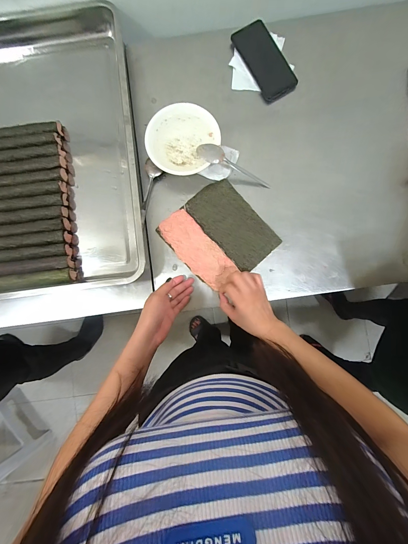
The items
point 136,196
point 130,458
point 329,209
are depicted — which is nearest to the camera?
point 130,458

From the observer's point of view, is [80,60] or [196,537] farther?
[80,60]

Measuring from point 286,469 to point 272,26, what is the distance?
776 mm

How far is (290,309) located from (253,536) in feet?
3.93

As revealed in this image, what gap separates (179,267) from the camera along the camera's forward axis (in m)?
0.49

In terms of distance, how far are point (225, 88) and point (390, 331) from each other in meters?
0.84

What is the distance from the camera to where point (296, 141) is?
0.51 metres

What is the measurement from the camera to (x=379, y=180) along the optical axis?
50.0cm

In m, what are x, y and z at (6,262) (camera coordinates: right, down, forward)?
(-0.397, -0.020, 0.478)

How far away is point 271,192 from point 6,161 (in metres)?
0.55

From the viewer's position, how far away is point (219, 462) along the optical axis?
0.15 meters

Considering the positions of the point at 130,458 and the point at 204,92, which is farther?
the point at 204,92

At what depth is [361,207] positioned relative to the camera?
1.653 ft

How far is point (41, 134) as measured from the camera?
19.33 inches

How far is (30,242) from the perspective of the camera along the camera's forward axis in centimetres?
47.0

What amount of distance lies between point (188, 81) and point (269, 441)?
64.9 cm

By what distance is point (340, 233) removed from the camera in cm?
50.6

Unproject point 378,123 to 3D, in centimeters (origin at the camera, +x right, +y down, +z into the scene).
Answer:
(36.7, -31.4, 50.0)

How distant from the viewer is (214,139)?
1.555 feet

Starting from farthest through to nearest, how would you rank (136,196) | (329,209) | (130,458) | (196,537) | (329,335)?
(329,335) → (329,209) → (136,196) → (130,458) → (196,537)

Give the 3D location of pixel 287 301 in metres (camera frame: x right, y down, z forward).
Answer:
(0.437, 0.157, 1.243)

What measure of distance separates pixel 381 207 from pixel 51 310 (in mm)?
744

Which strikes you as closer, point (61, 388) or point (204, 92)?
point (204, 92)
